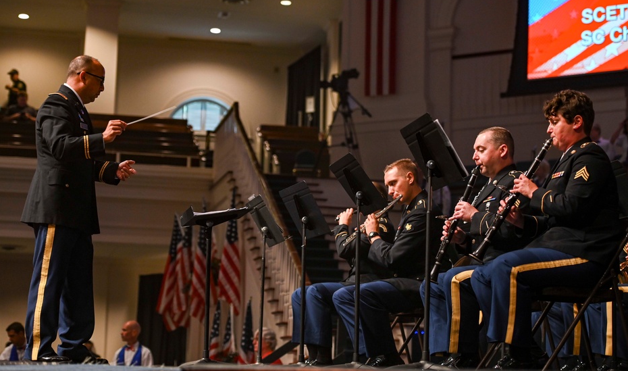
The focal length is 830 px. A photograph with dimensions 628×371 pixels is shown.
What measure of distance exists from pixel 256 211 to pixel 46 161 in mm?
1395

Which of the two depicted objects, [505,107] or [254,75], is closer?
[505,107]

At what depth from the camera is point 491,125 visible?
1326 cm

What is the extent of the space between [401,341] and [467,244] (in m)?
3.48

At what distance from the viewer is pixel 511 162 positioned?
14.6ft

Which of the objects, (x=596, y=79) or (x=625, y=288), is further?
(x=596, y=79)

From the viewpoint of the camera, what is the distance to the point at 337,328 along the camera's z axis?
7.33 m

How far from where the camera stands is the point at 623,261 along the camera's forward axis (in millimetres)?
4867

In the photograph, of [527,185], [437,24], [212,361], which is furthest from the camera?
[437,24]

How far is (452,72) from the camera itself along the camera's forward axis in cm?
1374

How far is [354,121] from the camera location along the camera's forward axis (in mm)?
14004

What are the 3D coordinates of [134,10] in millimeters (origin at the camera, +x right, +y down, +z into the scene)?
(-3630, -3527, 16661)

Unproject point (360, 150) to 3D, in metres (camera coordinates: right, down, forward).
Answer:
(0.77, -0.59, 13.89)

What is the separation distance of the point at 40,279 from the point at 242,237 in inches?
286

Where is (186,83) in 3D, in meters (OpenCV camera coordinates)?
(-2.90, -2.32, 18.85)

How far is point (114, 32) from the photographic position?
16.1m

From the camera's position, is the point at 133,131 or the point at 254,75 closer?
the point at 133,131

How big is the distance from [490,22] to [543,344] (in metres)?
9.10

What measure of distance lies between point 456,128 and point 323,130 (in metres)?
4.27

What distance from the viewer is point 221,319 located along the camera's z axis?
12.2m

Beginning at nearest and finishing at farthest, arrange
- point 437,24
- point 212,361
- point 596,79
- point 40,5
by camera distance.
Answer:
point 212,361 → point 596,79 → point 437,24 → point 40,5

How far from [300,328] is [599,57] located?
836cm

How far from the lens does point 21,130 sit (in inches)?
542
